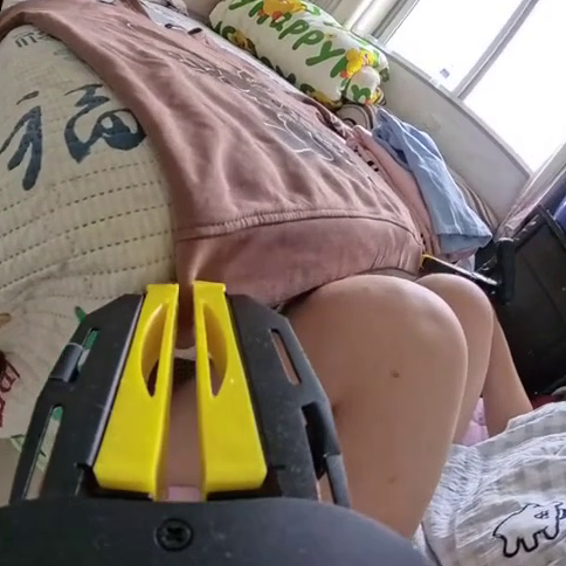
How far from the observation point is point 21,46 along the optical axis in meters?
0.239

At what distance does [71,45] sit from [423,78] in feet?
7.847

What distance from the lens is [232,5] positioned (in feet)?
5.614

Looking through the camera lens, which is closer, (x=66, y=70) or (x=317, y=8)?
(x=66, y=70)

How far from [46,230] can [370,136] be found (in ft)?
3.102

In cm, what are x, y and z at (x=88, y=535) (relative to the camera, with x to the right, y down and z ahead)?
(-2.9, 4.4, 3.9)

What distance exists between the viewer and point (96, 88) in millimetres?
201

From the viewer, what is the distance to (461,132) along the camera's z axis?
190.8cm

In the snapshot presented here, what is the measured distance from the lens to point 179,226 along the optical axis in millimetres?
173

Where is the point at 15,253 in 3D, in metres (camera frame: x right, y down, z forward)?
(-0.148, -0.017, 0.143)

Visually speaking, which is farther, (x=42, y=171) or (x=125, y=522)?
(x=42, y=171)

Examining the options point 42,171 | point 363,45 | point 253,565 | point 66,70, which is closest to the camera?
point 253,565

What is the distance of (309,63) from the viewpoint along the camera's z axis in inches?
66.67

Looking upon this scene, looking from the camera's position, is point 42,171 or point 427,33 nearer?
point 42,171

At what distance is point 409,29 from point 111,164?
3.016m

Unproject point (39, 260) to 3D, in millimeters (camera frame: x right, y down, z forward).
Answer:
(-133, -13, 147)

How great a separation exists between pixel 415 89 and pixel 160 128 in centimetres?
239.7

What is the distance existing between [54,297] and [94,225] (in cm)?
5.4

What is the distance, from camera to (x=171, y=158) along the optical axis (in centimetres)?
18.3

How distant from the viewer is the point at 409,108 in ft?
6.669

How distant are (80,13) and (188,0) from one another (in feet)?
7.641

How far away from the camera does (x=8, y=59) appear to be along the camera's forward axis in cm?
22.8

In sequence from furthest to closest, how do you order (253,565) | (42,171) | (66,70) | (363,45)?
1. (363,45)
2. (66,70)
3. (42,171)
4. (253,565)
